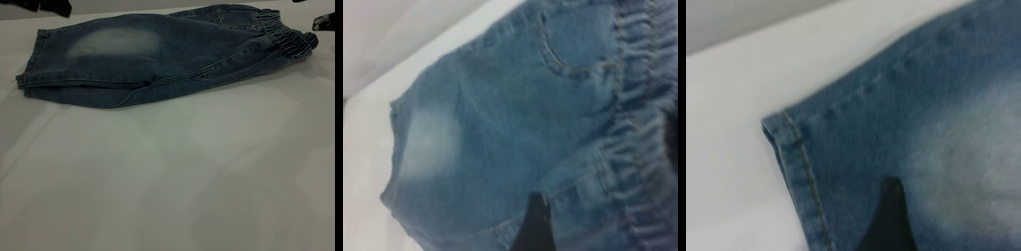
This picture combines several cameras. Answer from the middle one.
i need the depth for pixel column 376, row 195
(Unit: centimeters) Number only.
63.5
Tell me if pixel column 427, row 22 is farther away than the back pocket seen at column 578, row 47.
yes
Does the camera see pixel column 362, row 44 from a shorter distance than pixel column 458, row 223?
no
